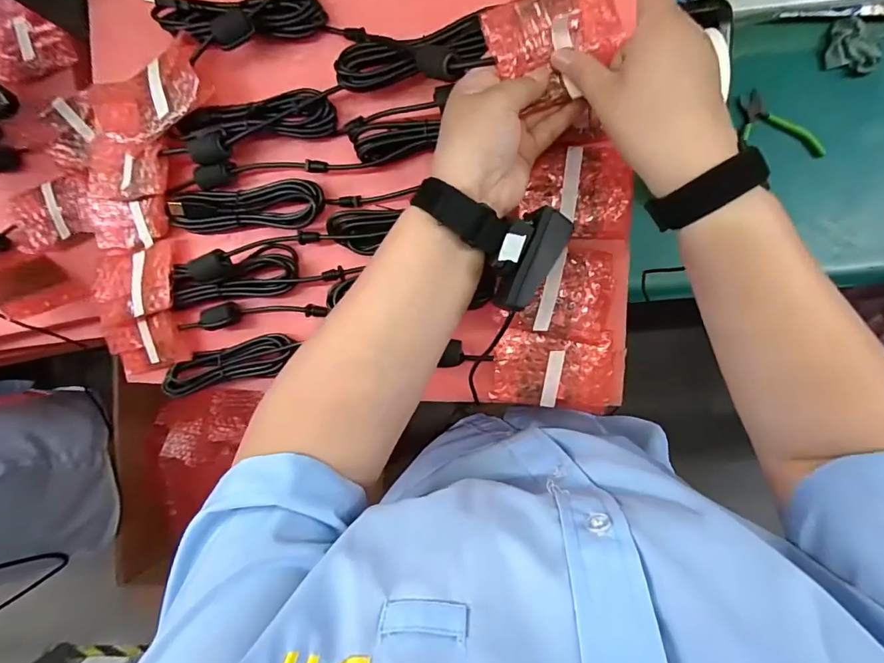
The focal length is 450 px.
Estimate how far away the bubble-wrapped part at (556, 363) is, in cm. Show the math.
Opposite edges: (492, 363), (616, 376)
True span ≈ 10.5 cm
Span in the image = √((616 − 492)² + (376 − 363)²) = 125 px
Depth = focal length × true span ÷ span in the image = 450 × 10.5 ÷ 125 = 37.8 cm
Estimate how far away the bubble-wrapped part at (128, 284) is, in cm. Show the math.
Opposite edges: (93, 285), (171, 285)
True span ≈ 7.4 cm
Span in the image = 171 − 93 = 78 px
Depth = focal length × true span ÷ span in the image = 450 × 7.4 ÷ 78 = 42.7 cm
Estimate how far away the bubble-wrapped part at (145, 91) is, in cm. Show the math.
Opposite edges: (94, 128), (195, 71)
True span ≈ 9.9 cm
Span in the image = √((195 − 94)² + (128 − 71)²) = 116 px
Depth = focal length × true span ÷ span in the image = 450 × 9.9 ÷ 116 = 38.4 cm
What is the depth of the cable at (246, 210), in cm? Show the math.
Opposite edges: (166, 212), (325, 201)
True span ≈ 14.2 cm
Span in the image = √((325 − 166)² + (212 − 201)²) = 159 px
Depth = focal length × true span ÷ span in the image = 450 × 14.2 ÷ 159 = 40.2 cm
